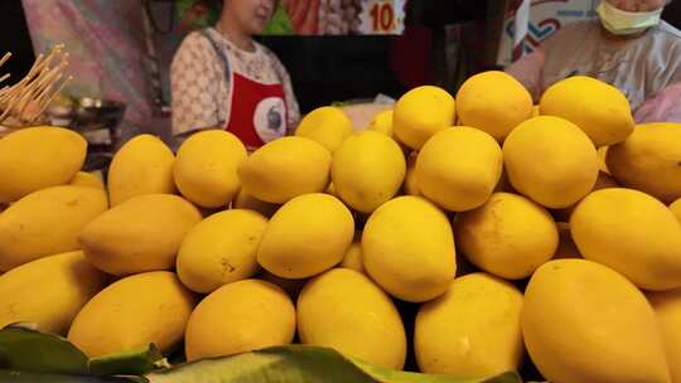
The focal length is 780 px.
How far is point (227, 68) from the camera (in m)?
2.757
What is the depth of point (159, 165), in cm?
150.8
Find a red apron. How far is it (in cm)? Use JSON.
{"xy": [256, 111], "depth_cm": 284.3}
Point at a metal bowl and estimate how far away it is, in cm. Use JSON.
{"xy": [96, 114], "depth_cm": 277.6}
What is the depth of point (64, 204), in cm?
147.8
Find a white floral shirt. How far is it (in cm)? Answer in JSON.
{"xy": [215, 81], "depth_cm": 271.5}
